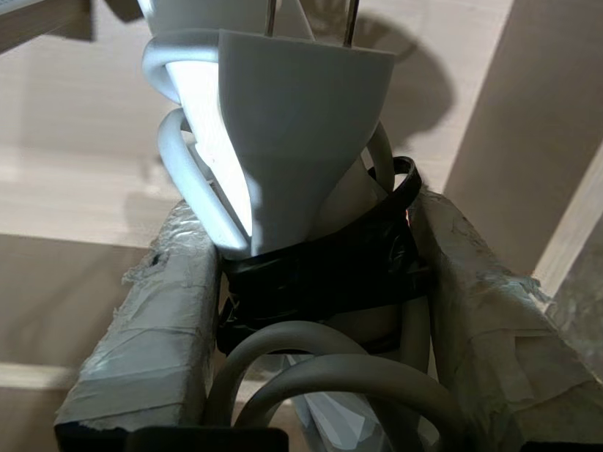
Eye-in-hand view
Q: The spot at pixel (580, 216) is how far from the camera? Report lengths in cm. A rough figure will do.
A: about 23 cm
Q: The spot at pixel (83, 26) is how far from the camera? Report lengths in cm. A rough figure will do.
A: about 27 cm
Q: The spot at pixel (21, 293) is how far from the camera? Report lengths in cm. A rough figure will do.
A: about 29 cm
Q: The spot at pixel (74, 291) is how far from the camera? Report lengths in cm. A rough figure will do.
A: about 30 cm
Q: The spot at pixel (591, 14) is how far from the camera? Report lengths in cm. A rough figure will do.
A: about 21 cm
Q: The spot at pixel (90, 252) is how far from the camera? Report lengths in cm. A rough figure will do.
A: about 34 cm
